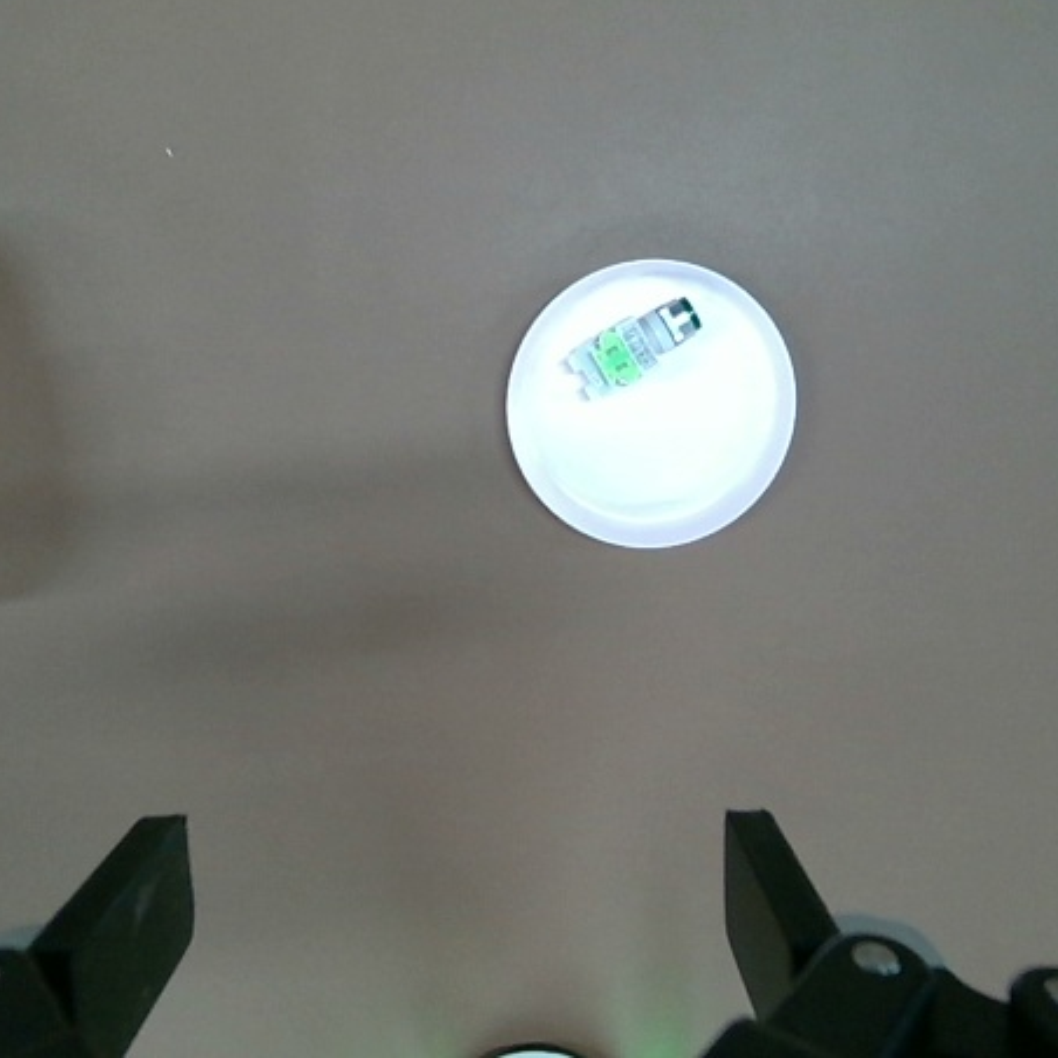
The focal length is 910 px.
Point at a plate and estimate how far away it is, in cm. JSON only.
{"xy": [656, 462], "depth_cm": 60.0}
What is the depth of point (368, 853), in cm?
66.4
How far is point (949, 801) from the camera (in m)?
0.646
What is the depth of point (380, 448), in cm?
60.4
